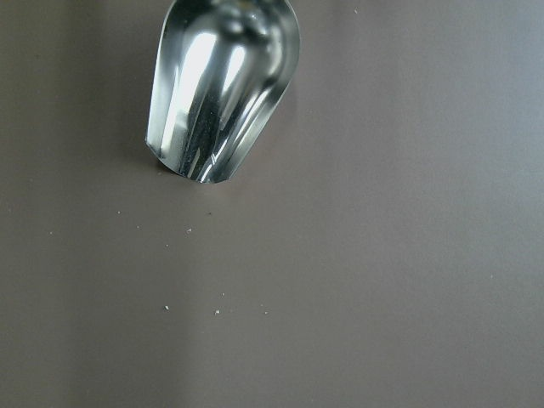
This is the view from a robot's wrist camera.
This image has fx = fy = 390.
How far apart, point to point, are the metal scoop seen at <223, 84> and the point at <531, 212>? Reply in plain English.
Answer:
distance from the metal scoop seen at <223, 84> to the point at <531, 212> is roughly 10.5 inches
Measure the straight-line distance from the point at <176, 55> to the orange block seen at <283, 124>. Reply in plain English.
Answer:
This image doesn't seem to have an orange block in it.
